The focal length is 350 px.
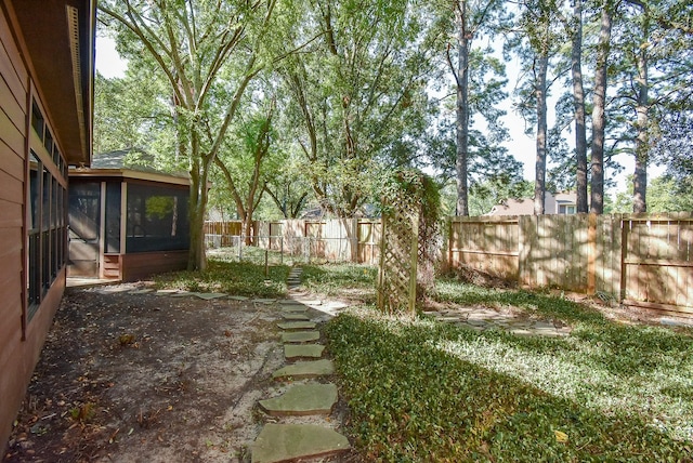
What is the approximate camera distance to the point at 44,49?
103 inches

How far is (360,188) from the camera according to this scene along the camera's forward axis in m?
11.6

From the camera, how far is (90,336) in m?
3.91

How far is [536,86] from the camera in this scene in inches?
456

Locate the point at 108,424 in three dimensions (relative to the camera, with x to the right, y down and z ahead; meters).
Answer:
(-1.57, 1.28, 2.28)

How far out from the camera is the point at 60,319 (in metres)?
4.50

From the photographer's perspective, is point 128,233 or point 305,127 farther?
point 305,127

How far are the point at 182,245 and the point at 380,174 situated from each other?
5.89 metres

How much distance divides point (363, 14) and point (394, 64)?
405cm

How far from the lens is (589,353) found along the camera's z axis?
349cm

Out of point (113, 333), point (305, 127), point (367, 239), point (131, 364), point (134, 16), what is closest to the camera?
point (131, 364)

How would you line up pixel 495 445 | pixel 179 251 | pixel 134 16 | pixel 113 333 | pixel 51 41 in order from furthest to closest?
pixel 179 251 → pixel 134 16 → pixel 113 333 → pixel 51 41 → pixel 495 445

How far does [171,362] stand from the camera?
10.8 ft

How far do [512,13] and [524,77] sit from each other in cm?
308

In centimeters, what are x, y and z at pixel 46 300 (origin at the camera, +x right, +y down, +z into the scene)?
(-324, 74, 373)

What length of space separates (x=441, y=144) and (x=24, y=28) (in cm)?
1461

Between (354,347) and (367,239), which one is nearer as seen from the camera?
(354,347)

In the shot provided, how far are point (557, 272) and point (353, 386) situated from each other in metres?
5.62

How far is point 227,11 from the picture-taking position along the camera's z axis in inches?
296

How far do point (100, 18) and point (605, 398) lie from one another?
10732mm

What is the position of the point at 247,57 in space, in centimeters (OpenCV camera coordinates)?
(-297, -520, 1034)

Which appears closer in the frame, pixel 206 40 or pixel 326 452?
pixel 326 452

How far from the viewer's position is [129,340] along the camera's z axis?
3707 millimetres
